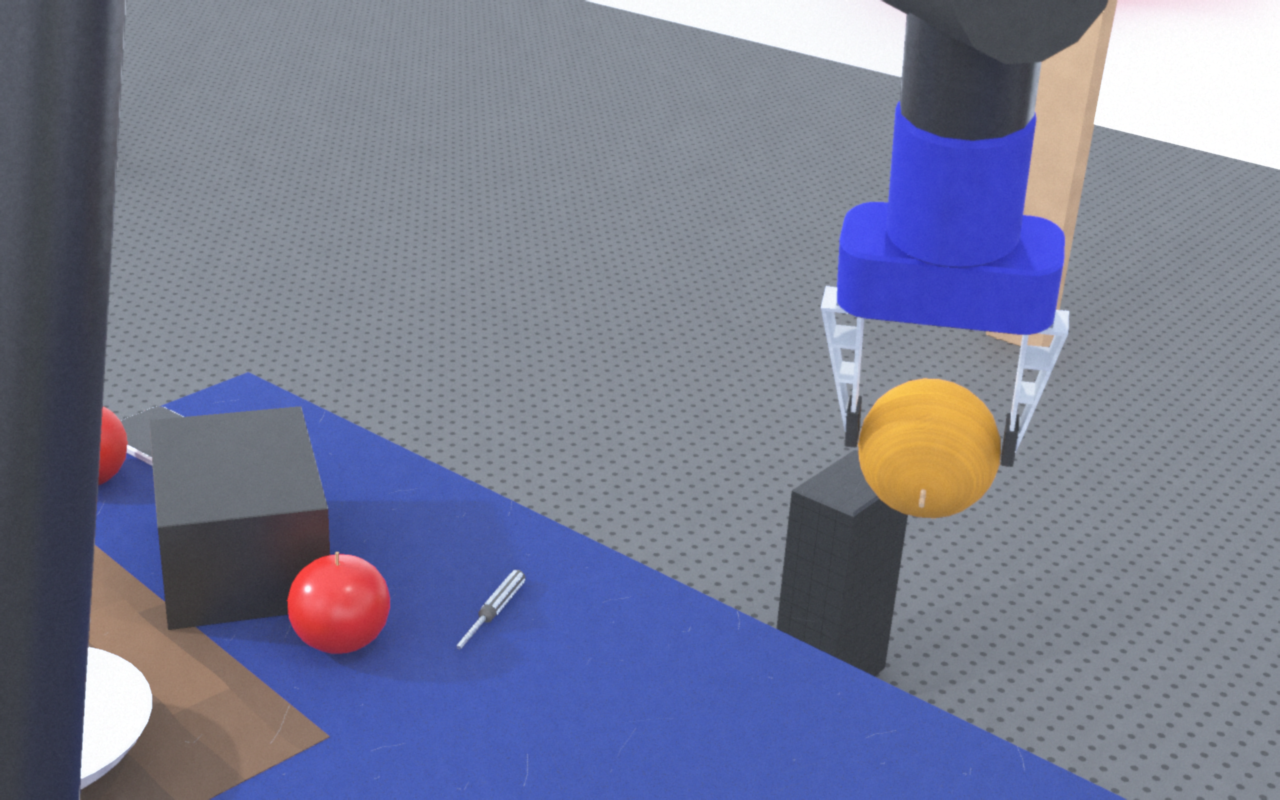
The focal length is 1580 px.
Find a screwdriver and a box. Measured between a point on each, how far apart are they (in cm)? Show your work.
Screwdriver: at (496, 602), depth ≈ 120.9 cm
Box: at (235, 513), depth ≈ 115.4 cm
Difference in the image plane ≈ 20.0 cm
Depth difference = 120.9 - 115.4 = 5.5 cm
Total distance = √(difference in the image plane² + depth difference²) = √(20.0² + 5.5²) = 20.7 cm
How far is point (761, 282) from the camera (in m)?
3.831
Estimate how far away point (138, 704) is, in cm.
105.1
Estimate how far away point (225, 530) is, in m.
1.150
